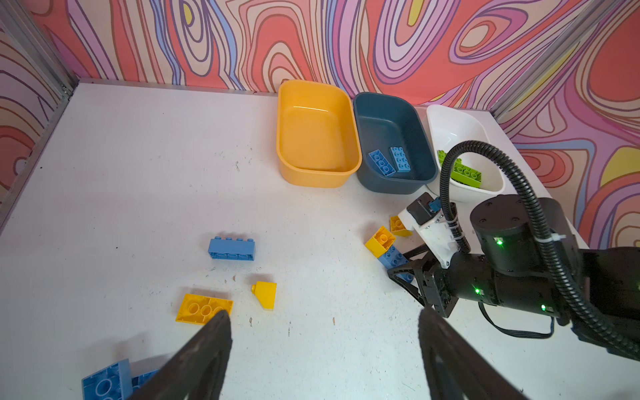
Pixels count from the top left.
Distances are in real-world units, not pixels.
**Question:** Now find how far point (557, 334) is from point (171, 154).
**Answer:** 78.4 cm or so.

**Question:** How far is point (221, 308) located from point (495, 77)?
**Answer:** roughly 91.2 cm

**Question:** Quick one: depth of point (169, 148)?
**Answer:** Around 43.1 cm.

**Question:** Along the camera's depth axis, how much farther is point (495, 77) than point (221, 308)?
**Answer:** Something like 38.6 cm.

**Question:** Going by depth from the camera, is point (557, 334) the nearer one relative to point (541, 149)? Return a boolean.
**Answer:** true

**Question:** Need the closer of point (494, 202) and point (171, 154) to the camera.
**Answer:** Looks like point (494, 202).

